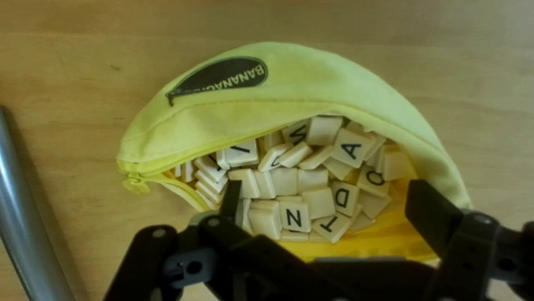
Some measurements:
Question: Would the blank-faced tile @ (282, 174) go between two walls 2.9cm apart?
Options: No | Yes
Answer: Yes

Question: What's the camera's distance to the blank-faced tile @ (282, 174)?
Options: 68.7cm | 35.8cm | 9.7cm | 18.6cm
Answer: 18.6cm

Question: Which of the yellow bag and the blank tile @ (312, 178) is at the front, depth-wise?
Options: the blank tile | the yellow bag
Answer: the yellow bag

